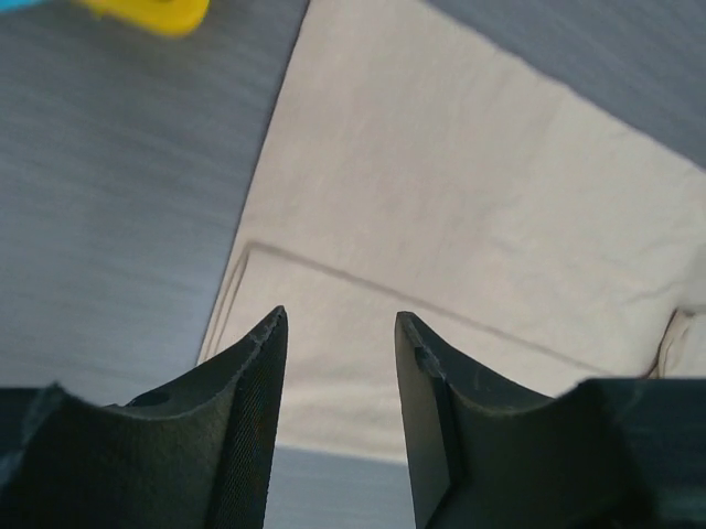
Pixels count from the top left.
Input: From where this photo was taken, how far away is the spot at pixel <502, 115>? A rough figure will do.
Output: Roughly 31 cm.
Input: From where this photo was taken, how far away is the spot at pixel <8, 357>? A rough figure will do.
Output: Roughly 25 cm.
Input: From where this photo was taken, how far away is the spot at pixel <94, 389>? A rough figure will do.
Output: Roughly 27 cm.
